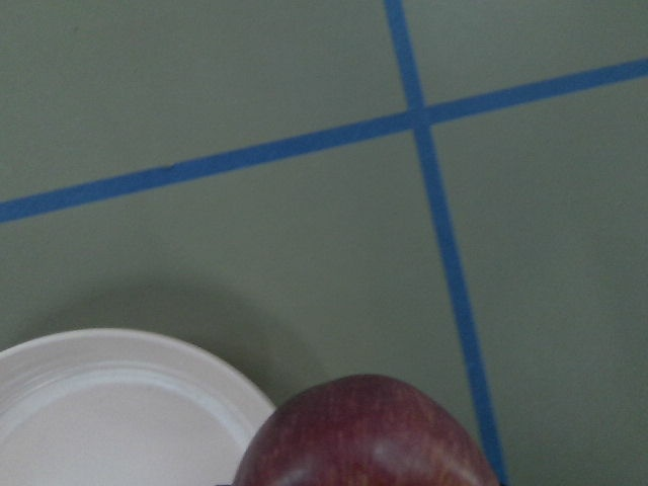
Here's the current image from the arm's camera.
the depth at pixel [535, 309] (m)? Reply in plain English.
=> The distance from the camera to pixel [535, 309] is 0.27 m.
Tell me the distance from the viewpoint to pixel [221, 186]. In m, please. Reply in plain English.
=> The distance from the camera to pixel [221, 186] is 0.25 m.
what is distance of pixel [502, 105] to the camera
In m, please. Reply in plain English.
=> From where the picture was taken, pixel [502, 105] is about 0.27 m away.
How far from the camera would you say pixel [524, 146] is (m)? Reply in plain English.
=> Pixel [524, 146] is at a depth of 0.27 m.
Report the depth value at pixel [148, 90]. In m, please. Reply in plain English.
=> Seen from the camera, pixel [148, 90] lies at a depth of 0.25 m.
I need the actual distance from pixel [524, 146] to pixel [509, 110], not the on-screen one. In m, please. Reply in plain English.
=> The distance from pixel [524, 146] to pixel [509, 110] is 0.02 m.
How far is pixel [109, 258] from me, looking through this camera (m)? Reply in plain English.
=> Pixel [109, 258] appears at a camera distance of 0.25 m.
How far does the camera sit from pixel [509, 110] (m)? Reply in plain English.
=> The range from the camera to pixel [509, 110] is 0.27 m.
